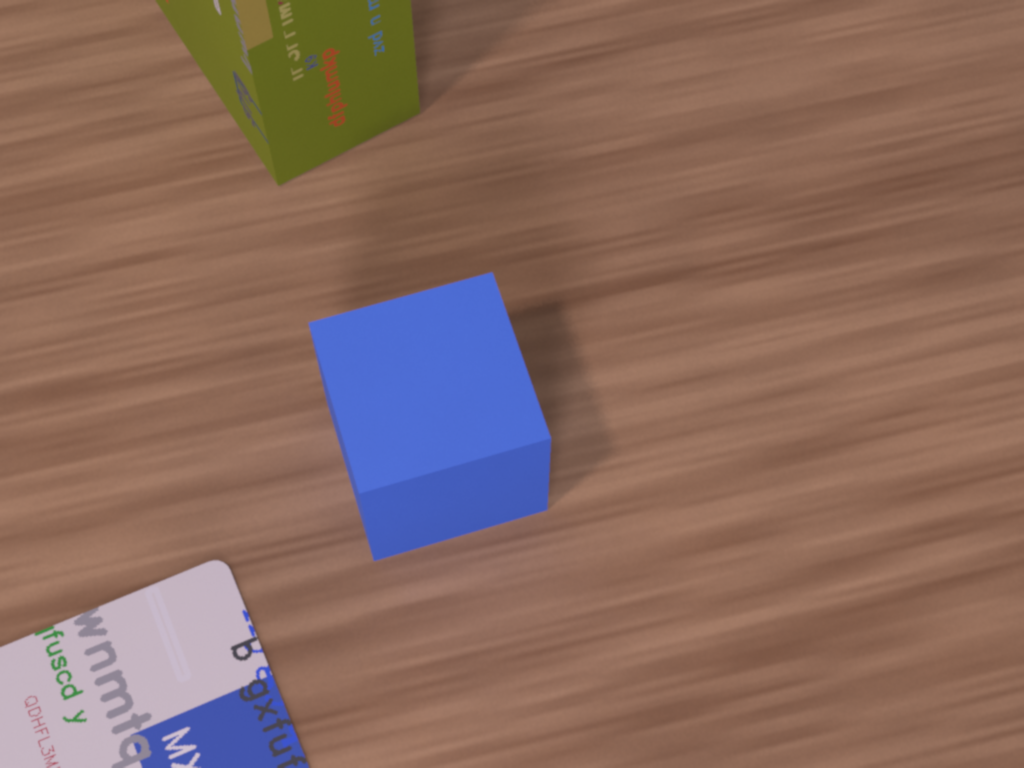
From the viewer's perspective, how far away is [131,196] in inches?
14.32

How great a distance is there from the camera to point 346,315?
312 mm

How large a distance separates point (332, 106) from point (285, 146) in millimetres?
13

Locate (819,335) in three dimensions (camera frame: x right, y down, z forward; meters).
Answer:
(0.063, -0.010, 0.349)

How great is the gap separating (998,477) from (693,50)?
11.6 cm

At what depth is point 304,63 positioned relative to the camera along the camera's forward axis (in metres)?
0.334

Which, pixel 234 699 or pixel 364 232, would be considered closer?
pixel 234 699

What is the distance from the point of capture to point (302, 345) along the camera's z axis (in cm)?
34.8

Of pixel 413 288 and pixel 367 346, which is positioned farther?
pixel 413 288

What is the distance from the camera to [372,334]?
0.310 metres

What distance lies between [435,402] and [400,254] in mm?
62

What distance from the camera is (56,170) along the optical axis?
1.202 ft

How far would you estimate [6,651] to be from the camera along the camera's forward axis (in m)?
0.320

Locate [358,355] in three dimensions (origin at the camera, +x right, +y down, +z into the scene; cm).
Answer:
(-2.8, -0.5, 30.8)

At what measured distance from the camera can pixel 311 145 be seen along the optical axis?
358mm
